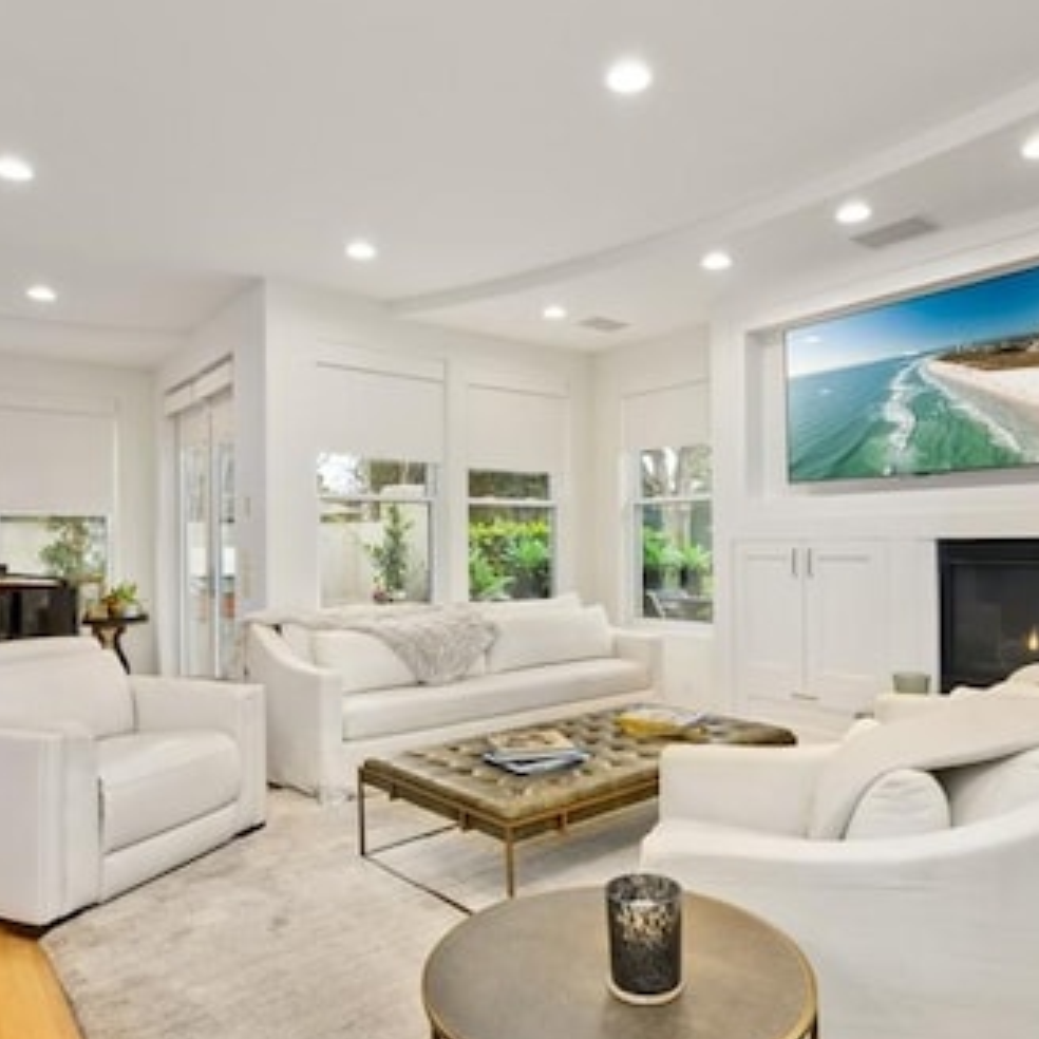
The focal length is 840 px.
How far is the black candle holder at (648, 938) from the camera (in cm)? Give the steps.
Opposite edges: (643, 872), (643, 1004)
True size ≈ 19.1 cm
Size in pixels = 1004 − 872 = 132 px
Distance from the camera = focal length × true size ÷ size in pixels = 840 × 19.1 ÷ 132 = 121.5 cm
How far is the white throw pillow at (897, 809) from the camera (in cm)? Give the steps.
Opposite edges: (848, 823), (951, 816)
True size ≈ 18.8 cm
Size in pixels = √((951 − 848)² + (823 − 816)²) = 103 px
Distance from the camera = focal length × true size ÷ size in pixels = 840 × 18.8 ÷ 103 = 153.3 cm
